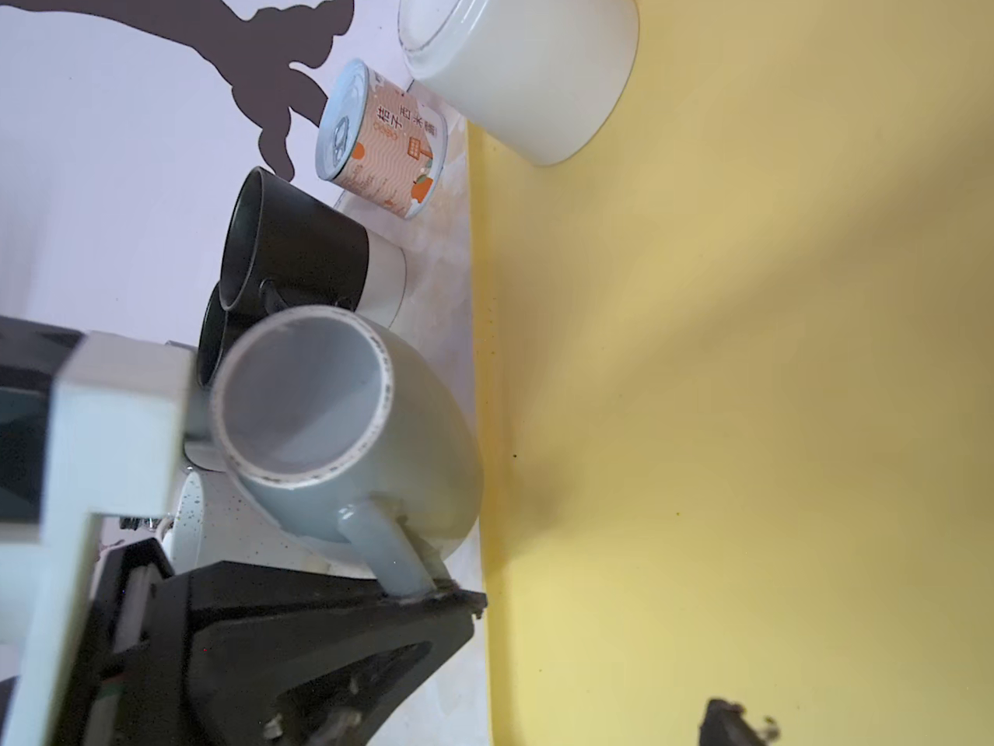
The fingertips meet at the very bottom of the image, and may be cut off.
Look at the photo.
<question>Within 5cm, is the end effector aimed at the can at 379,148? (yes/no)</question>
<answer>No</answer>
<question>Within 4cm, is the end effector aimed at the grey mug at 353,425? (yes/no)</question>
<answer>No</answer>
<question>Determine the axial distance between the fingertips and the grey mug at 353,425.</question>
<answer>7.3cm</answer>
<question>gripper pushed 20cm where it points... still short of the can at 379,148? (yes/no)</question>
<answer>Yes</answer>
<question>Is the white mug at 520,70 within a radius of 18cm around the gripper fingertips? (yes/no)</question>
<answer>No</answer>
